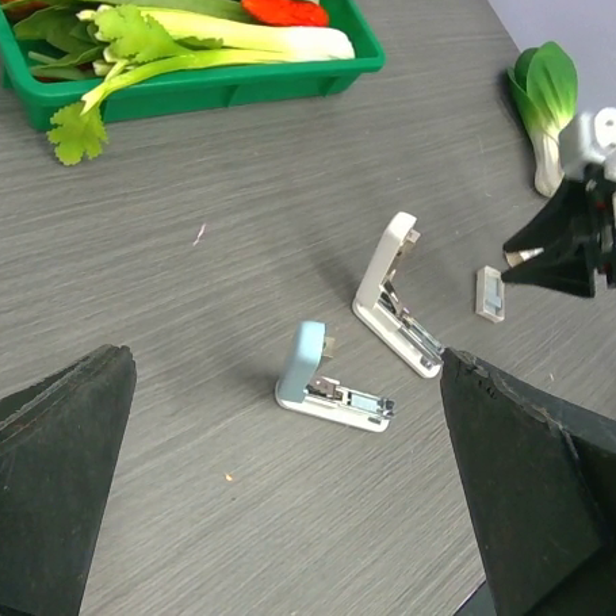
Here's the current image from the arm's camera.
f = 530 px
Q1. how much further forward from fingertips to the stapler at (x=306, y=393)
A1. 11.1cm

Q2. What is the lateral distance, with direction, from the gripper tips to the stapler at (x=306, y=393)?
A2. right: 1.1cm

